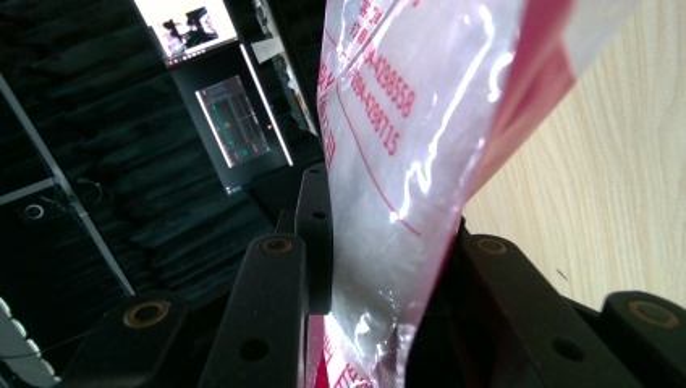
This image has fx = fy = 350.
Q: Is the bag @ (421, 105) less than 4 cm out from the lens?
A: Nope.
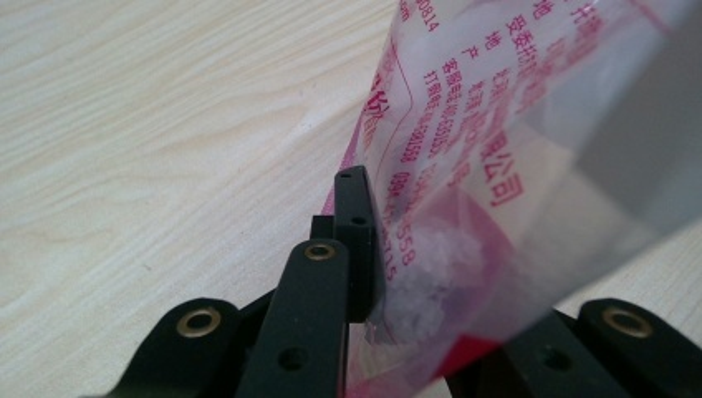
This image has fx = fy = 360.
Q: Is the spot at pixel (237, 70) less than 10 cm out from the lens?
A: Nope.
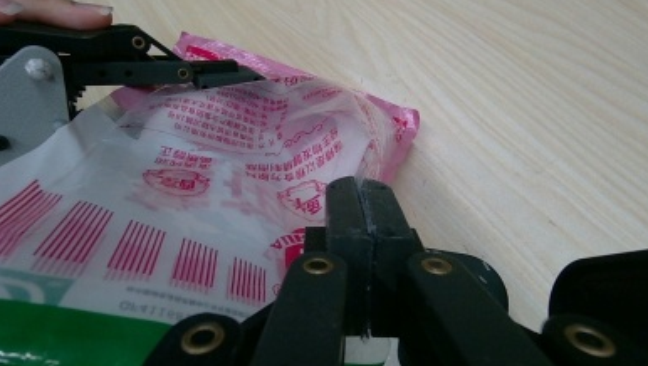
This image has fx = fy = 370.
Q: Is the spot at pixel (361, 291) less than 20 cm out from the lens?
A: Yep.
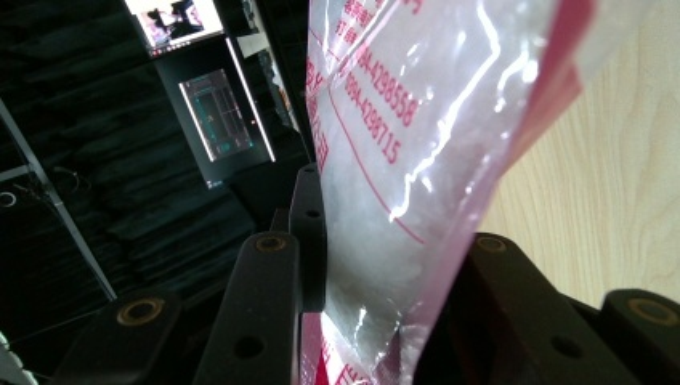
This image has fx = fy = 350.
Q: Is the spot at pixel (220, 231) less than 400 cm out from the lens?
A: Yep.
